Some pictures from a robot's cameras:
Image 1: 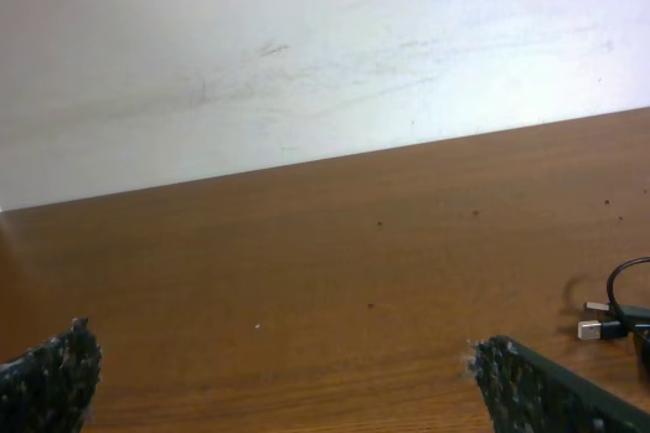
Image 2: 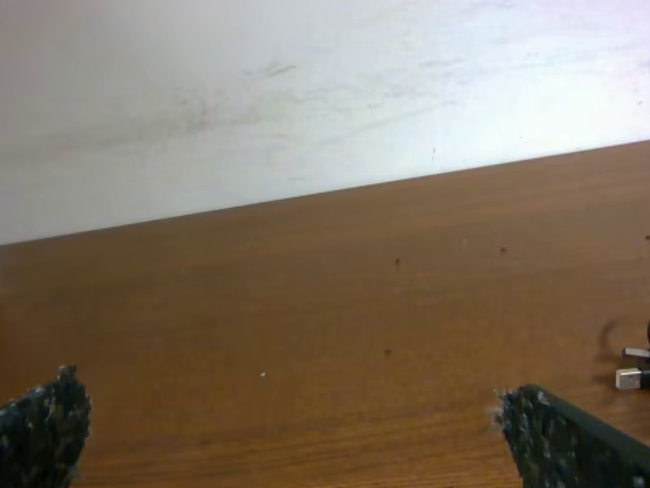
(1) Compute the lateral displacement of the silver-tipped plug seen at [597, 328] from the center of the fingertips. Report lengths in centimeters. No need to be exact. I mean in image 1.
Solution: right by 21
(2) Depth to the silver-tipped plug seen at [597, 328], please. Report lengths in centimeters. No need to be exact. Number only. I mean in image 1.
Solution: 28
